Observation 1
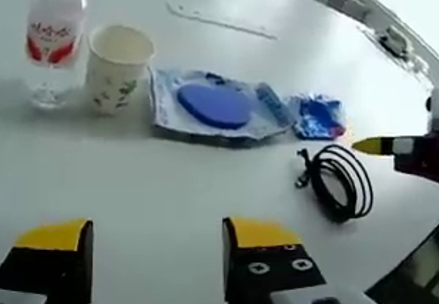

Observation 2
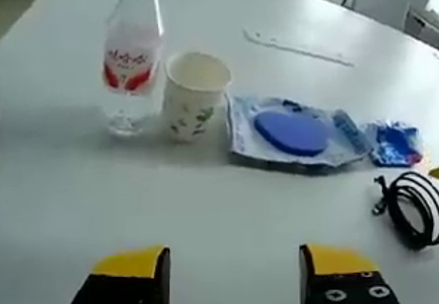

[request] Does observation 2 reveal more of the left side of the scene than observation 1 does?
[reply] yes
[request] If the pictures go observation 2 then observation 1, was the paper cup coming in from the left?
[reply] no
